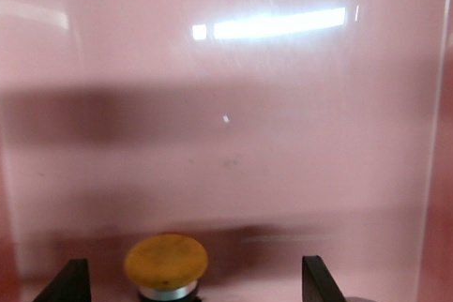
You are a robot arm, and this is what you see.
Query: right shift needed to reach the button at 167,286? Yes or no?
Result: No.
